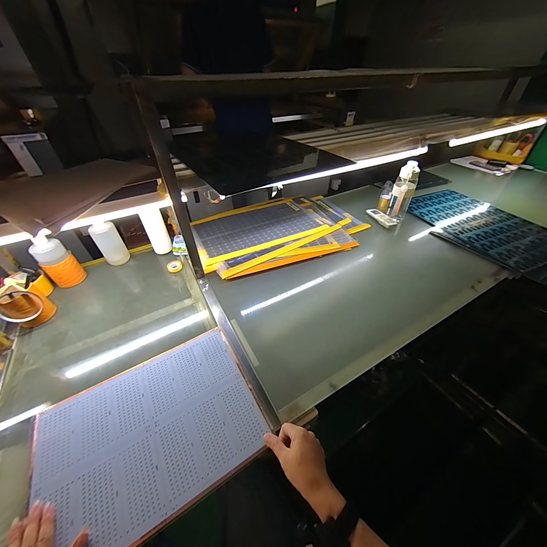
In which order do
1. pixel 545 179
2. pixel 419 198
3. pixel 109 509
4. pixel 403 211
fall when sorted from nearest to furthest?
pixel 109 509 < pixel 403 211 < pixel 419 198 < pixel 545 179

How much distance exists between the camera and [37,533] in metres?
0.334

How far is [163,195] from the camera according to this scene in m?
0.603

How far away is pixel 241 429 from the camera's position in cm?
44.7

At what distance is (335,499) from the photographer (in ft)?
1.112

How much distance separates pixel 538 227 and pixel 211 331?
4.362 feet

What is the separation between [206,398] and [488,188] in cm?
219.7

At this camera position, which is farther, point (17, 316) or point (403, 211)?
point (403, 211)

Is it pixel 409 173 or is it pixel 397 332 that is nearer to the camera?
pixel 397 332

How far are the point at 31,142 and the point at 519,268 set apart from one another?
2.018m

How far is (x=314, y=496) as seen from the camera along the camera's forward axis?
1.121 ft

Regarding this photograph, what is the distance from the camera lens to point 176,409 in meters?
0.471

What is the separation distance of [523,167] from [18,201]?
2.359 metres

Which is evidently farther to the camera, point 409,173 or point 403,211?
point 403,211

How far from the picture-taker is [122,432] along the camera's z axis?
0.439 m

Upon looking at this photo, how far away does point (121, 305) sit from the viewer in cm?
67.0

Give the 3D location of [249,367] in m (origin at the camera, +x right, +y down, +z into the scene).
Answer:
(-0.055, 0.218, 0.537)

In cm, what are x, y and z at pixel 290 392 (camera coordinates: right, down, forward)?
(3.6, 25.8, 50.5)

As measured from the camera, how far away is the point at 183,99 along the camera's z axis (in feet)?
4.424

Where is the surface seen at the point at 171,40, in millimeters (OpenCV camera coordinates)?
(-621, -1415, 1417)

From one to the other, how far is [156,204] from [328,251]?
1.991 feet

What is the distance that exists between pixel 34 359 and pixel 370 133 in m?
1.262

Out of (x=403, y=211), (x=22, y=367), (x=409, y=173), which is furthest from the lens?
(x=403, y=211)
